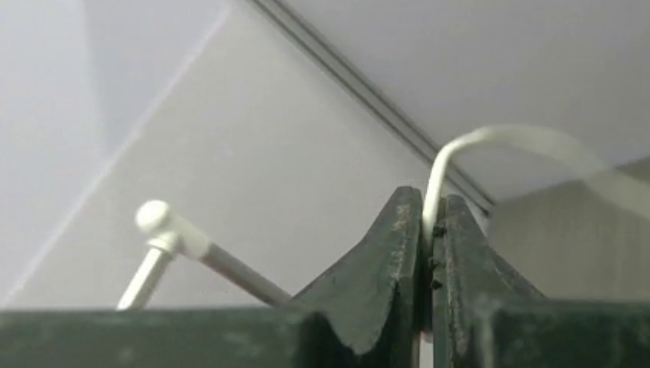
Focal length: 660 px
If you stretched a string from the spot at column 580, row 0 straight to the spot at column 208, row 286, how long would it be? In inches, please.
23.7 inches.

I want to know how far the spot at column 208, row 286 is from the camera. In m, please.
0.855 meters.

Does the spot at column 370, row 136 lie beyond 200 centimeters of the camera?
No.

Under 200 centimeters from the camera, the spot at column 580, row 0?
Yes.

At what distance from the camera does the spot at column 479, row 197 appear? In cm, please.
119.7 centimeters.

